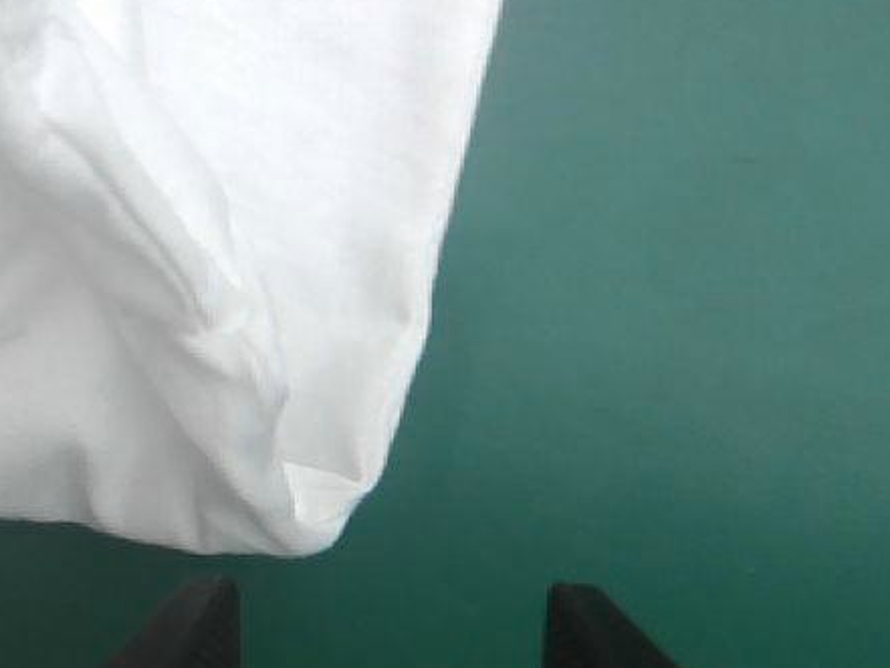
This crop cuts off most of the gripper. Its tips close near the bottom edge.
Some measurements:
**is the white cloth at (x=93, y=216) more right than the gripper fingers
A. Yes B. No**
B

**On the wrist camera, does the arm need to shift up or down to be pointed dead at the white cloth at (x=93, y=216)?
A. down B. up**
B

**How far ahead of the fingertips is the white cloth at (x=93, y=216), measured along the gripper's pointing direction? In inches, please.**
0.6 inches

